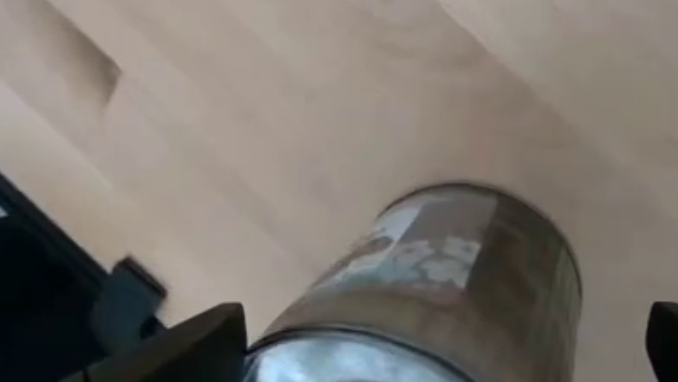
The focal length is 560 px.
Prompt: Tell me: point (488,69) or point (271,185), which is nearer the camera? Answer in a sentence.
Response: Between point (488,69) and point (271,185), the lens is nearest to point (488,69).

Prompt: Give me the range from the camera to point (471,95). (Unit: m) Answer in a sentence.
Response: The picture puts point (471,95) at a depth of 0.163 m.

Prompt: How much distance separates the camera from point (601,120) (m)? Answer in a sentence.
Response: From the look of it, point (601,120) is 0.149 m from the camera.

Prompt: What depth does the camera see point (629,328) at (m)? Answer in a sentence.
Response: In camera coordinates, point (629,328) has a depth of 0.164 m.

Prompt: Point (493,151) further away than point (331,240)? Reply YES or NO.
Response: NO

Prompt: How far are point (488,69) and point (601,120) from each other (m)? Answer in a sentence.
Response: Between point (488,69) and point (601,120), the distance is 0.035 m.

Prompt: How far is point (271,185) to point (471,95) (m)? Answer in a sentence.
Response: The distance of point (271,185) from point (471,95) is about 0.081 m.

